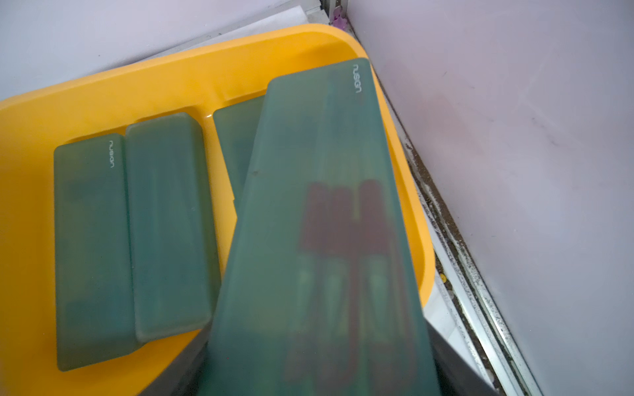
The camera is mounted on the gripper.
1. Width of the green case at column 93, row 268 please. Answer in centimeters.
about 6.8 centimeters
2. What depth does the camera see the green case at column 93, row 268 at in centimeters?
about 19.9 centimeters
